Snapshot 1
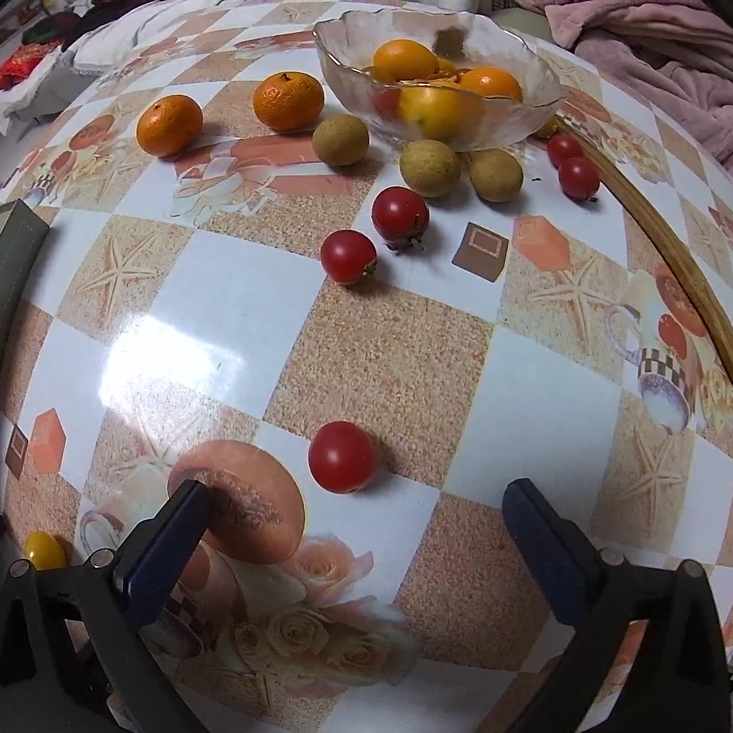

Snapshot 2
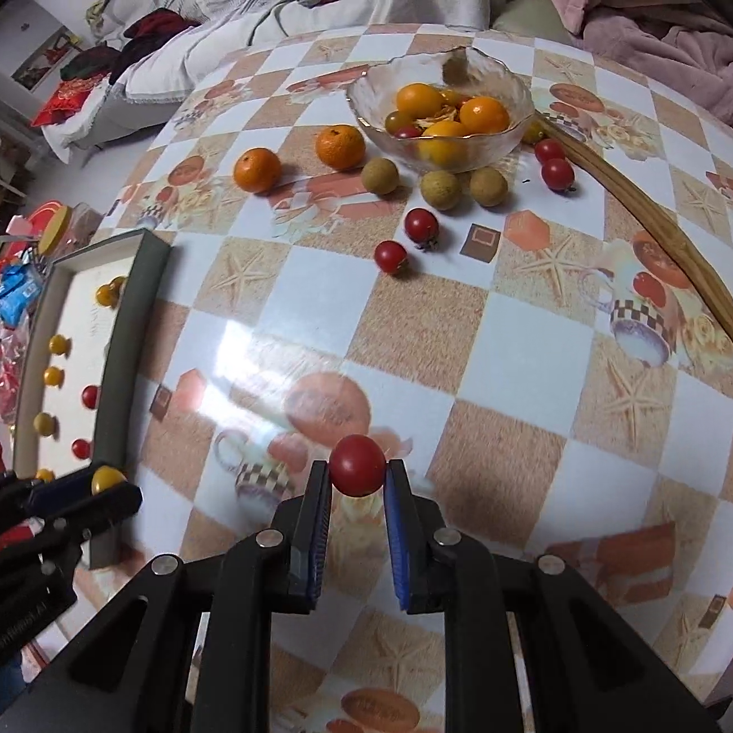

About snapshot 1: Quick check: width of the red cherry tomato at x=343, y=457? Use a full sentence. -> For the red cherry tomato at x=343, y=457, the width is 0.8 in.
